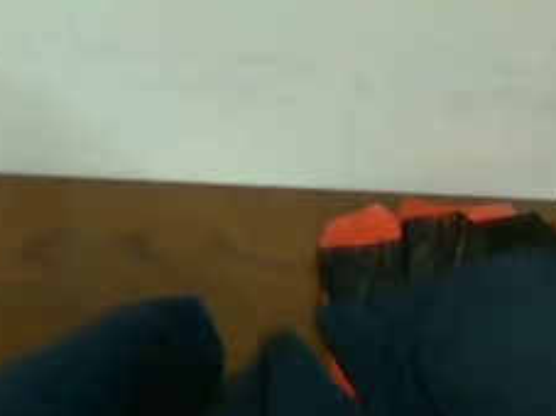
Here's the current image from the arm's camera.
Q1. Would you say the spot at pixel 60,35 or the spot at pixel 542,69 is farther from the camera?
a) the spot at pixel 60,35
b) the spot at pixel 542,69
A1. b

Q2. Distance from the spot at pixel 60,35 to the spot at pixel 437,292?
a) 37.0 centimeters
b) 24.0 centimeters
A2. a

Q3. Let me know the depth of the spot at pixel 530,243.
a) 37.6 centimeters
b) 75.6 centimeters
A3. b

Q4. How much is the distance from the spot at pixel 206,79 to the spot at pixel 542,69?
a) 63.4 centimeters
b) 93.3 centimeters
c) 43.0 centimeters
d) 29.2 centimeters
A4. d

